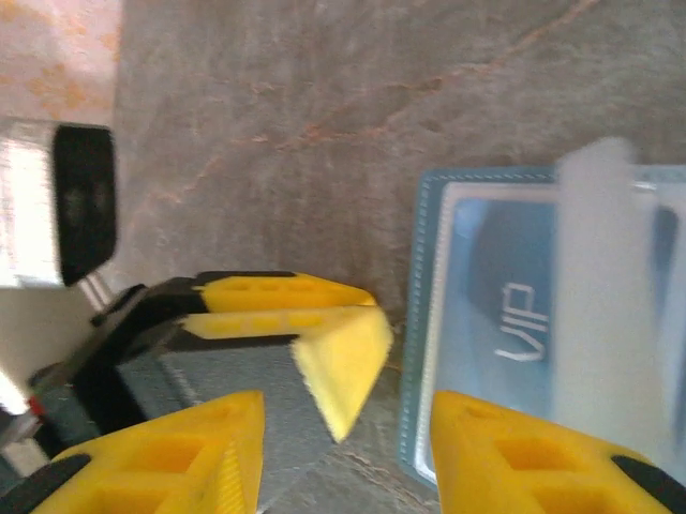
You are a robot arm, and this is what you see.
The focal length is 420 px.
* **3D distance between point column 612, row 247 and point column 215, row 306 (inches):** 4.8
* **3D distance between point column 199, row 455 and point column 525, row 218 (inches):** 3.6
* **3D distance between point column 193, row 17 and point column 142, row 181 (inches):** 5.5
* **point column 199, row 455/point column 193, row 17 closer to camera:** point column 199, row 455
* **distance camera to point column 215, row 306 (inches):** 5.9
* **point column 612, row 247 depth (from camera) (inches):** 3.7
